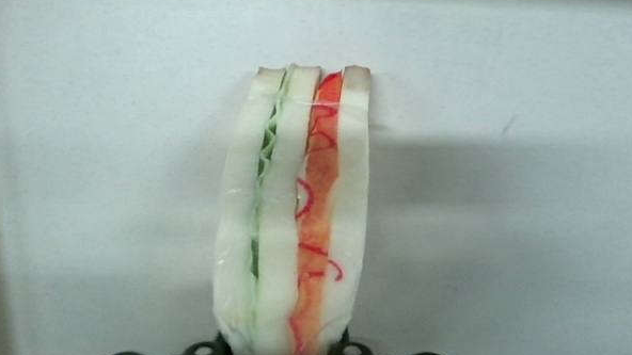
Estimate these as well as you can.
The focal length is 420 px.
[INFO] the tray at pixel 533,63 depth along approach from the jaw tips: 1.3 inches
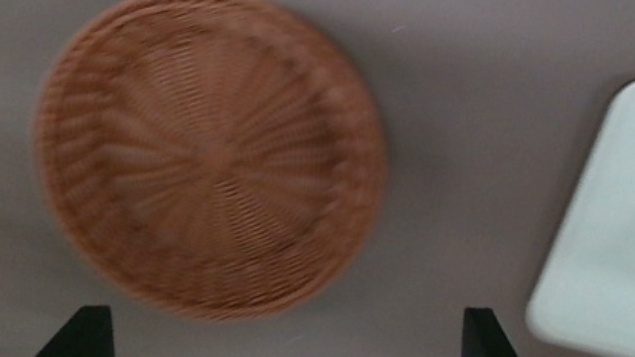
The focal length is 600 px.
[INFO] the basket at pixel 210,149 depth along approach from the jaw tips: 14.7 inches
